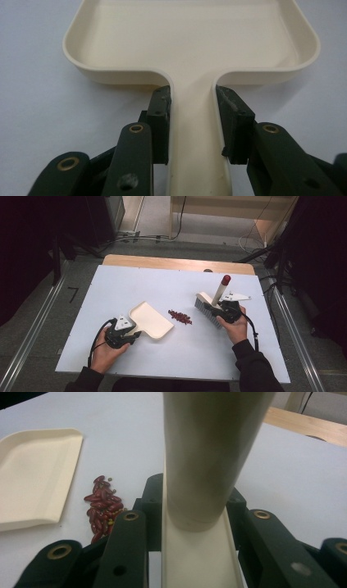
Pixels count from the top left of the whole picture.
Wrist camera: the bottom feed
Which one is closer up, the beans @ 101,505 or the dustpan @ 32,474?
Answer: the beans
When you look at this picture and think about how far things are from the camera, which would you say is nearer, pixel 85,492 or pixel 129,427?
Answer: pixel 85,492
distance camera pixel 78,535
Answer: 18.2 cm
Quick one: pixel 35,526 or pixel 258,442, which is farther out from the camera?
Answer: pixel 258,442
